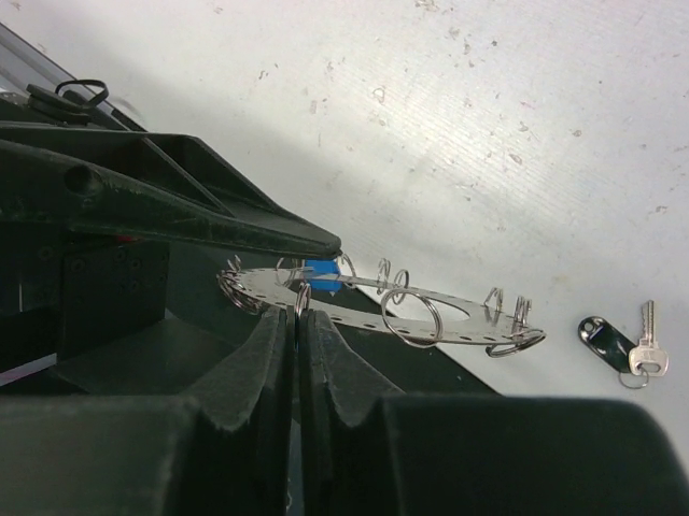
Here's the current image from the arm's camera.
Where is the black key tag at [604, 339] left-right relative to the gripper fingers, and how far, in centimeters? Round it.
Roughly 22cm to the right.
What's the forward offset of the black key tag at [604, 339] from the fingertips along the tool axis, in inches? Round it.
3in or so.
